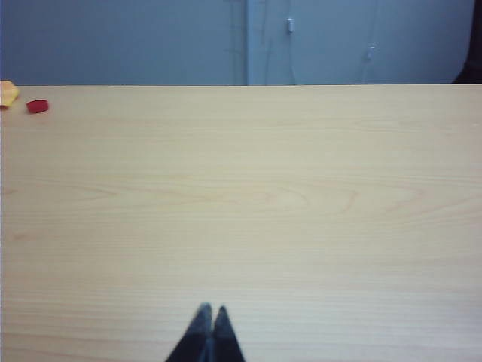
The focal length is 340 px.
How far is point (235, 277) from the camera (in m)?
0.28
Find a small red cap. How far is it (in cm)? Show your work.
Location: (38, 105)
Edges: (26, 108), (48, 104)
Size in pixels = √((48 − 26)² + (108 − 104)²) = 22 px
True size ≈ 3.6 cm
Distance = focal length × true size ÷ size in pixels = 340 × 3.6 ÷ 22 = 55.6 cm
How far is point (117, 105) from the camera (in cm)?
60.1
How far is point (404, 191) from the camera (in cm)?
37.5
